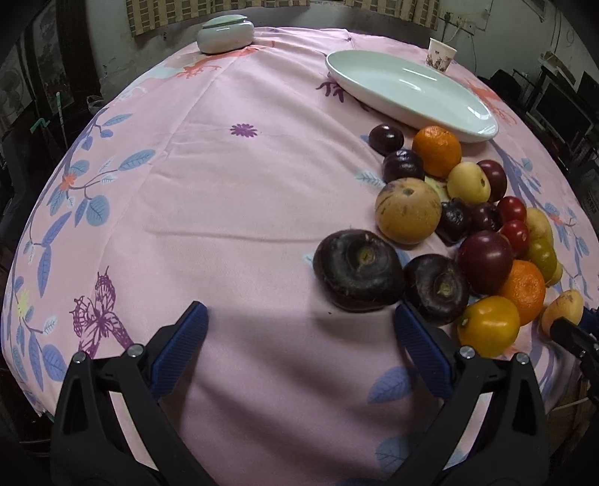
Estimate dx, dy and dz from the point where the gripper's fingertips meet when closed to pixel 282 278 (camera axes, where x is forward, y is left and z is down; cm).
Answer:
(-0.6, 0.9, -1.2)

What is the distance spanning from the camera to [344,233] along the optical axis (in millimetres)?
118

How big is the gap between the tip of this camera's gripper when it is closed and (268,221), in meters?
0.050

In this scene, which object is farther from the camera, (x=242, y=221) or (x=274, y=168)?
(x=274, y=168)

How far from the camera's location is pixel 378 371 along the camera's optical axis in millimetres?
92

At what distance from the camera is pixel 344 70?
261 mm

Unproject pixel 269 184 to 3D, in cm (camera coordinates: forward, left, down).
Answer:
(15.8, 2.1, -3.7)

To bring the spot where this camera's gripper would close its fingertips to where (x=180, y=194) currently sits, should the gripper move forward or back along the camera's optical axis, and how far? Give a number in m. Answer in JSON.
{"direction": "forward", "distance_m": 0.022}

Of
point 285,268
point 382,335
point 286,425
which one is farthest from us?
point 285,268

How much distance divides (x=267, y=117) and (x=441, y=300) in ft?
0.694

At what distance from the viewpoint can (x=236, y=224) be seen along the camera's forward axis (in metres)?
0.141

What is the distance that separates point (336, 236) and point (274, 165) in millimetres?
83

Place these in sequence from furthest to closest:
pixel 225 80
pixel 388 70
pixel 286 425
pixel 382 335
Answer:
pixel 388 70, pixel 225 80, pixel 382 335, pixel 286 425

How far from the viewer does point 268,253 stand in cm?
13.2

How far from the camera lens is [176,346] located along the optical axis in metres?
0.075

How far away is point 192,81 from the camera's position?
26.8 cm

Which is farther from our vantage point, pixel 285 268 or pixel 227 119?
pixel 227 119

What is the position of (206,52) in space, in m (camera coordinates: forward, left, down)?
(0.370, 0.216, -0.430)

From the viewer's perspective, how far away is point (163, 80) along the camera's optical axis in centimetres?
28.9

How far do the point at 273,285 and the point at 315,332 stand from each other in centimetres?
3.4

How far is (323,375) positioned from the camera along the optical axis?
0.304 ft

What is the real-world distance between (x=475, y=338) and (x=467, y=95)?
384mm

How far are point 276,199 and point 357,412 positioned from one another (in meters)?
0.134

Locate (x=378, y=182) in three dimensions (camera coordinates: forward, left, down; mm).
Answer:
(161, -59, -41)

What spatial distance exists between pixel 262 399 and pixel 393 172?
0.158 meters

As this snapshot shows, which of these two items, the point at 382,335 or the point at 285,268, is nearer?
the point at 382,335

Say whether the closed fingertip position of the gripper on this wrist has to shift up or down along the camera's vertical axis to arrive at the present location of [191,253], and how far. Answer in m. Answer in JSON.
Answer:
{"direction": "up", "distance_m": 0.025}
